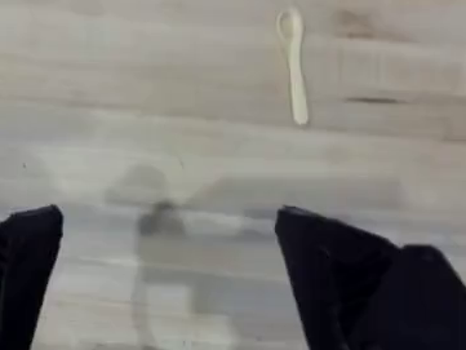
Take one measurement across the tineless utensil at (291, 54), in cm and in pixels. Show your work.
True span ≈ 11.0 cm
Edge pixels: (289, 8), (296, 123)
Span in pixels = √((296 - 289)² + (123 - 8)²) = 115 px
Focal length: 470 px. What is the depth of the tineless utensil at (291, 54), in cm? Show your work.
Distance from the camera = focal length × true span / span in pixels = 470 × 11.0 / 115 = 45.0 cm
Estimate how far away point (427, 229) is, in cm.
44.0
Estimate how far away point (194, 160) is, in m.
0.447
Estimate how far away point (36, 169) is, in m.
0.450
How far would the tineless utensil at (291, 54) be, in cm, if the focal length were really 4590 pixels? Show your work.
Distance from the camera = focal length × true span / span in pixels = 4590 × 11.0 / 115 = 439.0 cm
